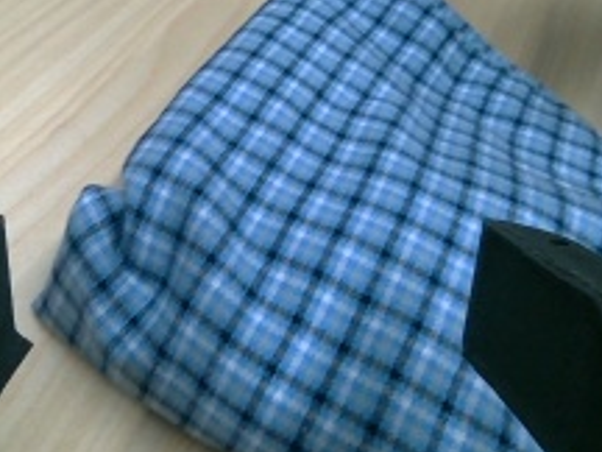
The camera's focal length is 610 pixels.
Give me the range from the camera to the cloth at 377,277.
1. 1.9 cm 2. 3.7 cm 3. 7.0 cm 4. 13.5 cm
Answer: 4. 13.5 cm
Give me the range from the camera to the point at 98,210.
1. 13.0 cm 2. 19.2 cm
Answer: 1. 13.0 cm
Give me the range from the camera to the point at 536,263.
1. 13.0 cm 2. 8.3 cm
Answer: 2. 8.3 cm
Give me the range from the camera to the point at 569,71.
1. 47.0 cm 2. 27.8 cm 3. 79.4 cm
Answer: 2. 27.8 cm
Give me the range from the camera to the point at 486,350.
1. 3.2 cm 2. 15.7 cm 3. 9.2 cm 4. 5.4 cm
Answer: 3. 9.2 cm
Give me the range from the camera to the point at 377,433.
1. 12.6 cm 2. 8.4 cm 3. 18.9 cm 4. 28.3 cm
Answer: 1. 12.6 cm
